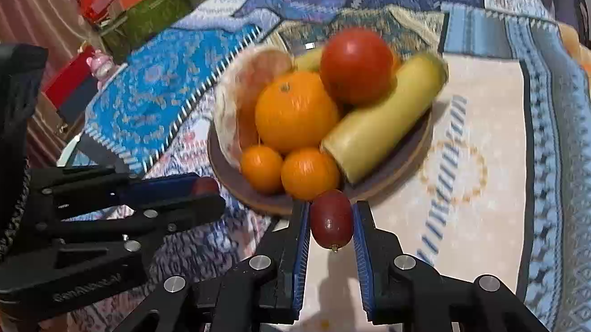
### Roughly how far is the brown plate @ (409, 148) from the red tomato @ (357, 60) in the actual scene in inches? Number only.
2.8

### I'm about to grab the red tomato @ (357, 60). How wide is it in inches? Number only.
1.8

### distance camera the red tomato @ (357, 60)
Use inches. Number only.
6.3

